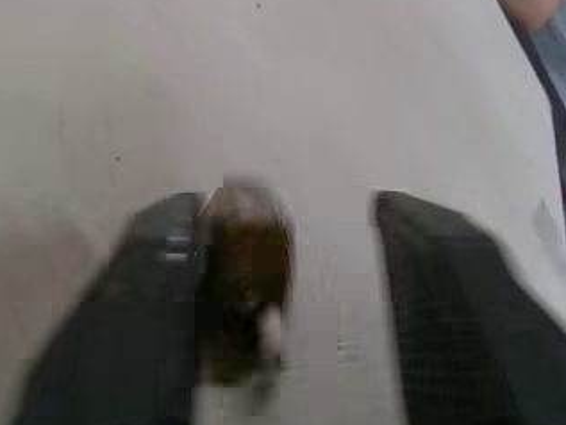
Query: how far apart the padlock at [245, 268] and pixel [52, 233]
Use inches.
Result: Roughly 1.1 inches in a straight line.
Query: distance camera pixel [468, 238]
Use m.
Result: 0.087 meters, roughly.
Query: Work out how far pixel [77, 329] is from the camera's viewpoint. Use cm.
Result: 7.7 centimeters or so.
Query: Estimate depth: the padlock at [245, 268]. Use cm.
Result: 10.2 centimeters.
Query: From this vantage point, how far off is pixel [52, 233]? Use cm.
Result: It's about 10.3 centimeters away.
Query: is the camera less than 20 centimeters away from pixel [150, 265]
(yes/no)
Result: Yes
